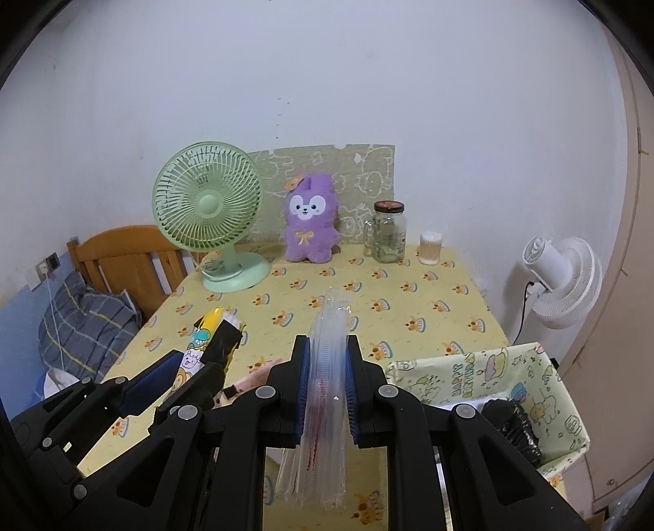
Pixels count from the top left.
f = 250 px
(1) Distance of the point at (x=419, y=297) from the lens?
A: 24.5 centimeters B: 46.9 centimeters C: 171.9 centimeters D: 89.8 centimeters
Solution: B
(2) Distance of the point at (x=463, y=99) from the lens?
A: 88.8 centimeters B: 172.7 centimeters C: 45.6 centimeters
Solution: C
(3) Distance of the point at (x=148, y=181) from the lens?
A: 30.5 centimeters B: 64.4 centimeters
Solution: B
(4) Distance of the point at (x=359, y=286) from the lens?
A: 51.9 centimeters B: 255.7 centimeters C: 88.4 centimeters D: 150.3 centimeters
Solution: A
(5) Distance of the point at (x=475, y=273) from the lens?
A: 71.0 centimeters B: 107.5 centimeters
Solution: A
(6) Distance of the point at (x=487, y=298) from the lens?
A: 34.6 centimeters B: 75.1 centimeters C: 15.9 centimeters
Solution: B
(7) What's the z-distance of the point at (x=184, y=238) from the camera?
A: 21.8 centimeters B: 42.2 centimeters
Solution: B
